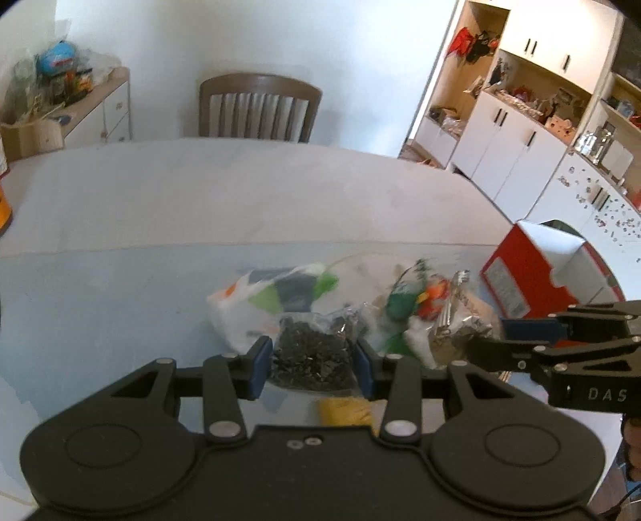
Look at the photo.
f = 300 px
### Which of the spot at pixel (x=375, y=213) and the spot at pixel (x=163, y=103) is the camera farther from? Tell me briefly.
the spot at pixel (x=163, y=103)

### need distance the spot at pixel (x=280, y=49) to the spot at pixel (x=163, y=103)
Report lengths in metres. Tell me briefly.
Around 0.501 metres, point to point.

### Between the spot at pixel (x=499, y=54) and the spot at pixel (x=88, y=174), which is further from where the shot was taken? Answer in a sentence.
The spot at pixel (x=499, y=54) is further.

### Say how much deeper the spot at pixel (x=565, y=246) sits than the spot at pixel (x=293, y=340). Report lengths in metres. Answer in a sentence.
My estimate is 0.279 metres.

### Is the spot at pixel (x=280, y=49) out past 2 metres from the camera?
no

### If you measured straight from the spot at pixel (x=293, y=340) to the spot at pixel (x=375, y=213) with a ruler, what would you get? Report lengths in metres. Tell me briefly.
Straight line: 0.354 metres.

